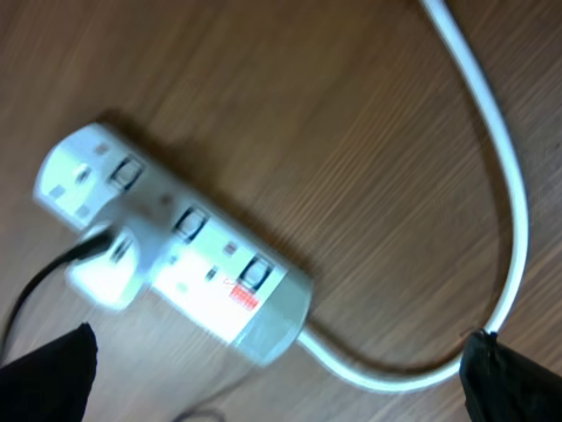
Query: Which one is farther, camera-wise: pixel column 98, row 222 or pixel column 6, row 328? Return JSON.
Result: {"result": "pixel column 6, row 328"}
Query: How far away from the viewer does the adapter at pixel column 102, row 264 sit (centimetres)? Roughly is fine. Return JSON.
Result: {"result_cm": 22}
Query: From this vantage point, how far off is the socket at pixel column 172, row 251 (centimetres)? Roughly is fine. Return JSON.
Result: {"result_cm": 25}
Query: From this vantage point, how far off is pixel column 444, row 167 (centimetres)? Roughly is fine. Return JSON.
Result: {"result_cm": 24}
Query: Which object, pixel column 226, row 353 or pixel column 316, row 138, has more distance to the camera? Return JSON.
Result: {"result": "pixel column 226, row 353"}
Query: Can you estimate how far the adapter at pixel column 102, row 264 is from the socket at pixel column 172, row 251 (centimetres)? Roughly is fine. Return JSON.
Result: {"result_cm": 4}
Query: I'd like the distance from the camera to pixel column 314, row 168. Report lengths in centimetres. Roughly is fine. Return JSON.
Result: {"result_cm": 25}
Query: Estimate the camera's range to pixel column 39, row 337. Report lengths in centimetres. Roughly is fine. Return JSON.
Result: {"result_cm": 32}
